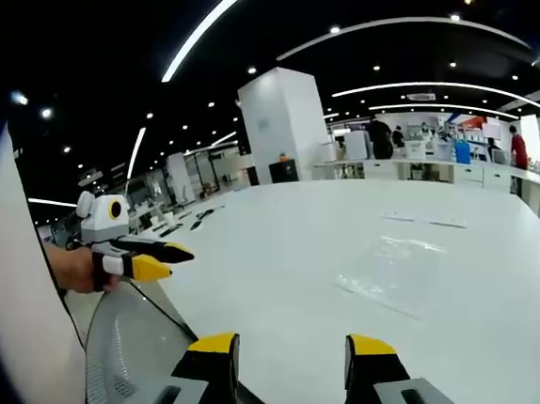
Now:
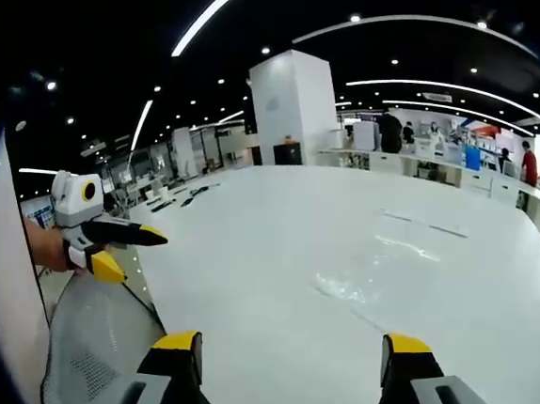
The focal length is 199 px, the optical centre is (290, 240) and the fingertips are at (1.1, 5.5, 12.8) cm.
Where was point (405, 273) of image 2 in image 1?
[415, 266]
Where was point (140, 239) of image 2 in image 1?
[167, 255]
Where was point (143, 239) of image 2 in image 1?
[170, 255]
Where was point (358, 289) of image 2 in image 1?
[377, 284]
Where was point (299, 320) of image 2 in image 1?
[331, 316]
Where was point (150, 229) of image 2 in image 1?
[175, 246]
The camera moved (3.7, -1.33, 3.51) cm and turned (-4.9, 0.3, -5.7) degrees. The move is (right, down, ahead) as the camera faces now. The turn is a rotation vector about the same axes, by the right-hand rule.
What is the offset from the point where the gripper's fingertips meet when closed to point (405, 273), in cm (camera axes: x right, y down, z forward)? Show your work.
Match in image 1: (415, 266)
Lens distortion: too large to triangulate
Depth by eye ~ 30.5 cm
Right of the camera ~ 20.1 cm
Down from the camera ~ 5.9 cm
Offset = (right, down, depth) - fingertips = (20.1, 5.9, 30.5) - (1.1, 5.5, 12.8) = (19.0, 0.4, 17.7) cm
Would closing now pinch that exact spot? no
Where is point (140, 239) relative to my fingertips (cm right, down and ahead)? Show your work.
Match in image 1: (167, 255)
Lens distortion: too large to triangulate
Depth by eye ~ 22.8 cm
Right of the camera ~ -21.6 cm
Down from the camera ~ -0.2 cm
Offset = (right, down, depth) - fingertips = (-21.6, -0.2, 22.8) - (1.1, 5.5, 12.8) = (-22.7, -5.7, 10.0) cm
Would closing now pinch that exact spot? no
